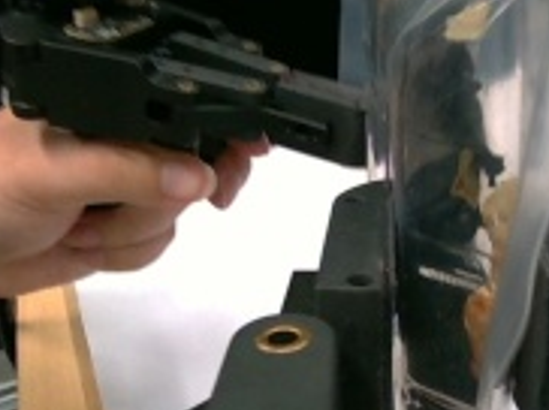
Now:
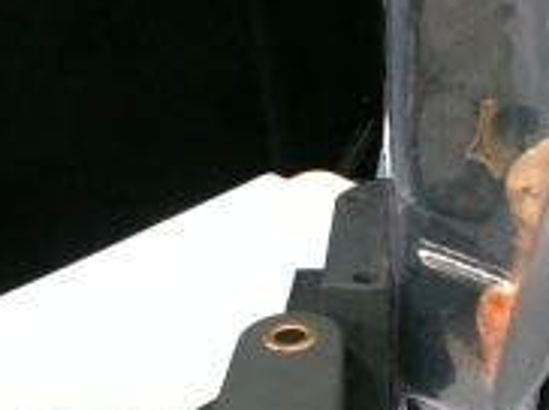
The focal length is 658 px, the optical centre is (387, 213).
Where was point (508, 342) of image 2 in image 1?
moved
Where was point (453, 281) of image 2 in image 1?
moved
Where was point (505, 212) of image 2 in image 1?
moved
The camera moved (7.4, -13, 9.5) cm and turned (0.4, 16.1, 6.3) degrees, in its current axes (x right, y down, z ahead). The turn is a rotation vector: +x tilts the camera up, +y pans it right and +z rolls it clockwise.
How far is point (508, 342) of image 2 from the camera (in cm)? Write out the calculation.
Same point in image 1: it moved, so can't triangulate
Depth ≈ 7.9 cm
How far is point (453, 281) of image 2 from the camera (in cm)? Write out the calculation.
Same point in image 1: it moved, so can't triangulate
Depth ≈ 8.1 cm
